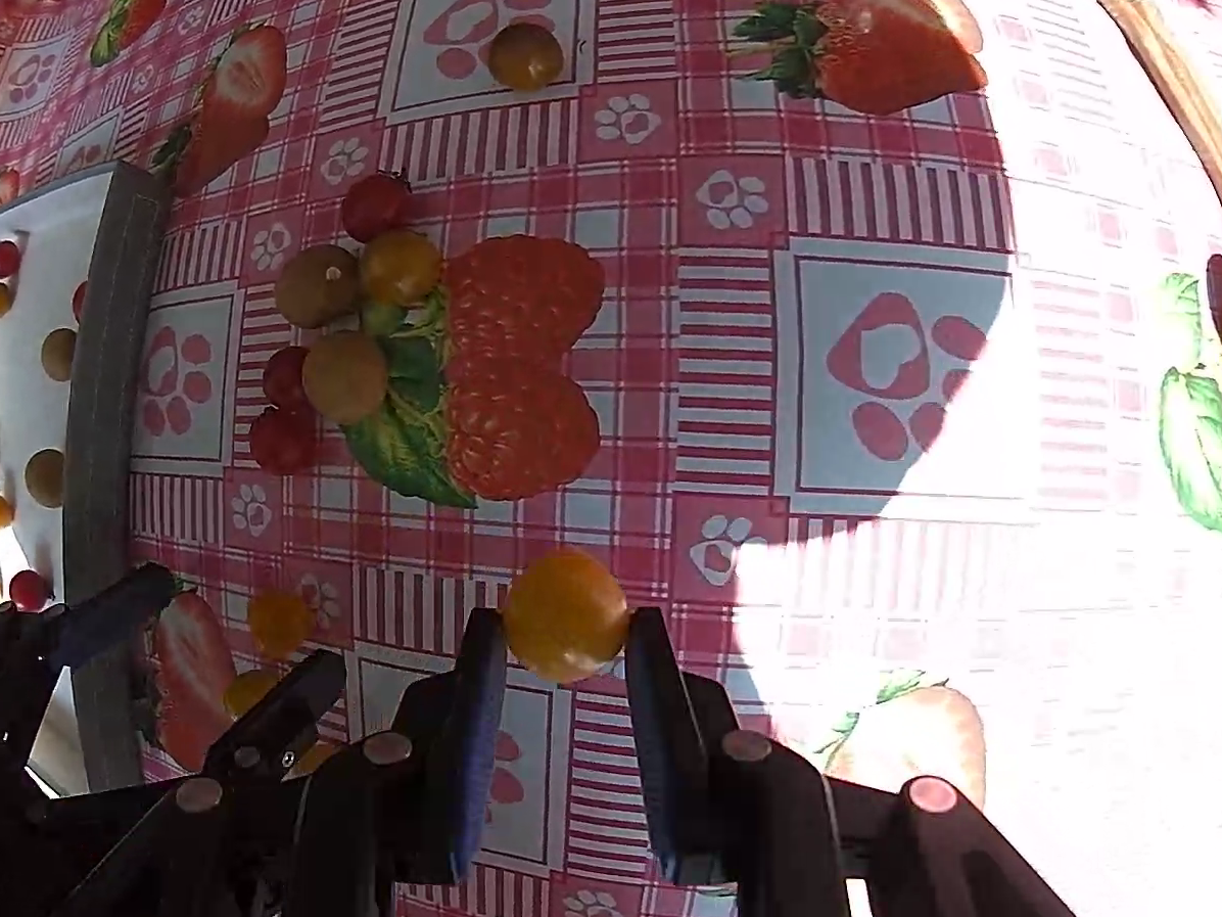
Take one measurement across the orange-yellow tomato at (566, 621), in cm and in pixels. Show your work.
Actual span ≈ 2.3 cm
Opposite edges: (532, 562), (596, 672)
Span in pixels = √((596 - 532)² + (672 - 562)²) = 127 px
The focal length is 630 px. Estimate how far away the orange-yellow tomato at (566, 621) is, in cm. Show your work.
Depth = focal length × actual span / span in pixels = 630 × 2.3 / 127 = 11.4 cm
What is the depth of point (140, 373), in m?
0.214
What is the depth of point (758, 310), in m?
0.153
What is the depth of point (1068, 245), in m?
0.127
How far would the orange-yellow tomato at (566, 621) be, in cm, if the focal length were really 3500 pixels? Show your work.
Depth = focal length × actual span / span in pixels = 3500 × 2.3 / 127 = 63.4 cm
